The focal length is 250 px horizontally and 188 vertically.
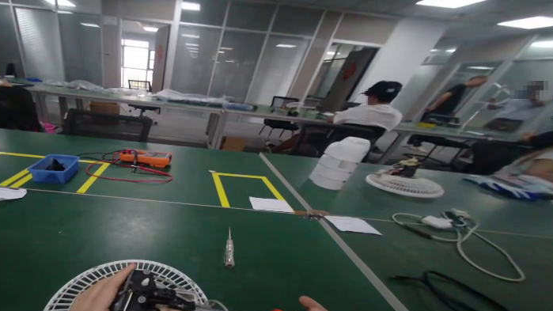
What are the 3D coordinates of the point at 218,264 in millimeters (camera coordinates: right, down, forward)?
(-91, 258, 418)

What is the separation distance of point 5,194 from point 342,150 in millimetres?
978

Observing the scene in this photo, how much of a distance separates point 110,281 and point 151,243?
229 millimetres

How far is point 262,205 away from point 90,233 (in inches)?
17.48

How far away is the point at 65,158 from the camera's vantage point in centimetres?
59.1

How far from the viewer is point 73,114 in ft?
3.27

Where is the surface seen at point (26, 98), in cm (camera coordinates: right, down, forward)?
(-190.5, -66.8, 154.3)

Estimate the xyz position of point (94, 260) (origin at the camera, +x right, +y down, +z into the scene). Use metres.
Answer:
(-0.300, 0.241, 0.331)

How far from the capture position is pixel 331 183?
96.9cm

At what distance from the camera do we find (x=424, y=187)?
111.1 centimetres

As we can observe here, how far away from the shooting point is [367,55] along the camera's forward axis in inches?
266.29

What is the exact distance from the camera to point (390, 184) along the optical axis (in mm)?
1102

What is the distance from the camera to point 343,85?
7.09 m

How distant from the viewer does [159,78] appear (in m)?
5.98

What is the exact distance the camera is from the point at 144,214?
0.50 m
